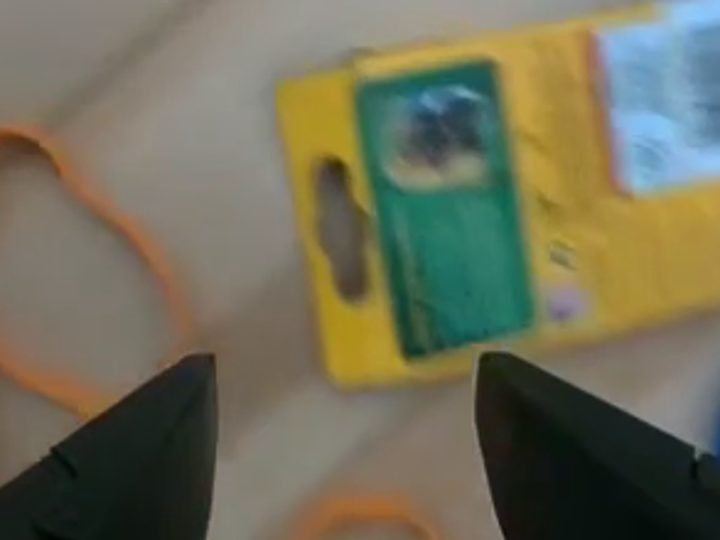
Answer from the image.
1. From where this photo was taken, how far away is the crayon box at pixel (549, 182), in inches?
7.0
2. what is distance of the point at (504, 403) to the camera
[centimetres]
9.9
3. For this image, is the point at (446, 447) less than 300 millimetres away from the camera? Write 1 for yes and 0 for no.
1
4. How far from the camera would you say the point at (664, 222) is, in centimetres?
18.7
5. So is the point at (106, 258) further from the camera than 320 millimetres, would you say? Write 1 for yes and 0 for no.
0
